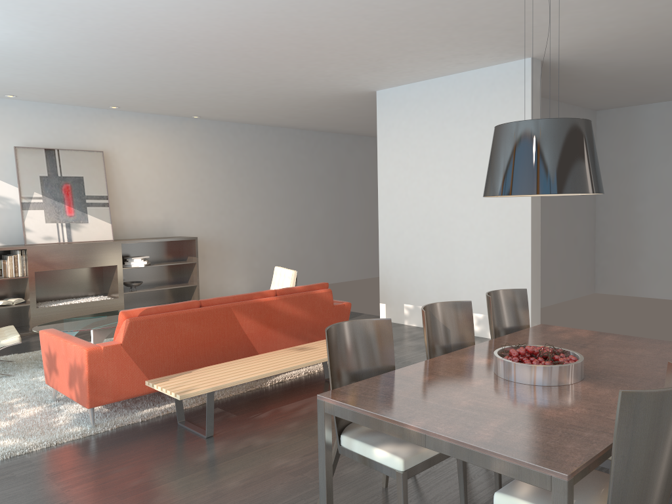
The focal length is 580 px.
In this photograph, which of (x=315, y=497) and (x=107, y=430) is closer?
(x=315, y=497)

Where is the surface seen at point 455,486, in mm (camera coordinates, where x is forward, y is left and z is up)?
(3240, -663, -1334)

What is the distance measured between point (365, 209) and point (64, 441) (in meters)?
9.49

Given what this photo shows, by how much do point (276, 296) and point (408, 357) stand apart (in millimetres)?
1733

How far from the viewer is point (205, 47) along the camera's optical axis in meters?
5.64

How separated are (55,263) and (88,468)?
489 centimetres

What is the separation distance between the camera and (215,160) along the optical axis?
10205 millimetres

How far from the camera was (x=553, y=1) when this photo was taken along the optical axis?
15.0ft

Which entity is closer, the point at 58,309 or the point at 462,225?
the point at 462,225

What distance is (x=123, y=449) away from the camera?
3.85 meters

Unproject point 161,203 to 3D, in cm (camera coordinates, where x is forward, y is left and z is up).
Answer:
(951, 286, 72)

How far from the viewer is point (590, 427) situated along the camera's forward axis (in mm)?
2199

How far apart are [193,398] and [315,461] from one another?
5.05 feet

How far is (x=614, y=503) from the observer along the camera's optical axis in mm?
1885

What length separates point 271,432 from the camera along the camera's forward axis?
13.4 feet

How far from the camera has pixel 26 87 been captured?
7242 millimetres

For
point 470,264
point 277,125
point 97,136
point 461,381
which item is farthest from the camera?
point 277,125

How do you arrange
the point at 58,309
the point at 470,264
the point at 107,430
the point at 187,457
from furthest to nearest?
the point at 58,309
the point at 470,264
the point at 107,430
the point at 187,457

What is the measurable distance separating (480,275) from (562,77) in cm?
273

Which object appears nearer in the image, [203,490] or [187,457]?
[203,490]

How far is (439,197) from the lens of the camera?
725 cm

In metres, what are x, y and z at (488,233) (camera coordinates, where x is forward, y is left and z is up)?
(6.78, -1.78, 0.16)

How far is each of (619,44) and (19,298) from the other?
7.71 metres
